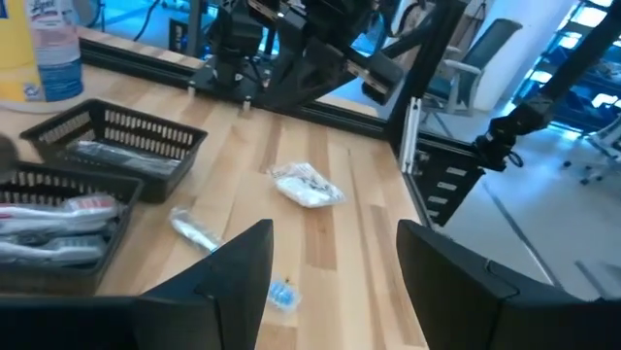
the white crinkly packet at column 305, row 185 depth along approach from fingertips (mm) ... 321
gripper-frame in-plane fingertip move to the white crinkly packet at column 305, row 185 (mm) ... left 22, down 107
